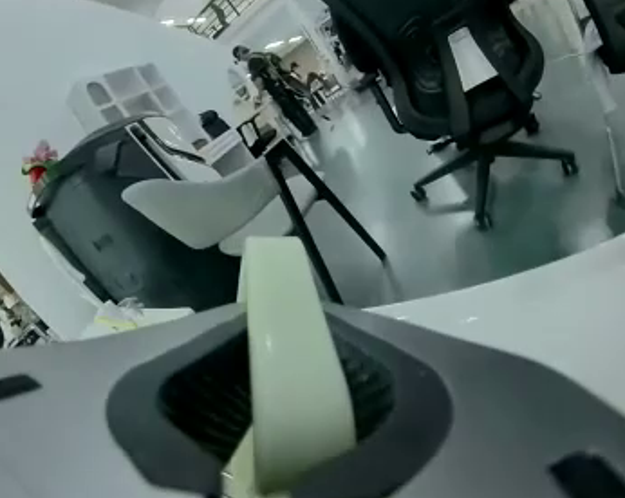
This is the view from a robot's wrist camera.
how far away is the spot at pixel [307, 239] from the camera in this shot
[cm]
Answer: 78.9 cm
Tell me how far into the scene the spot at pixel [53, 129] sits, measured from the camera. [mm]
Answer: 1481 mm
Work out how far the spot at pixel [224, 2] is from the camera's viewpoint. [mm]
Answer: 4171 mm
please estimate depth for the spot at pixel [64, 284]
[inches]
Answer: 38.1 in
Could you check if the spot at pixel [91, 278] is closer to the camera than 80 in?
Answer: yes
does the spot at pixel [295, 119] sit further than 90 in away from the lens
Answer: yes
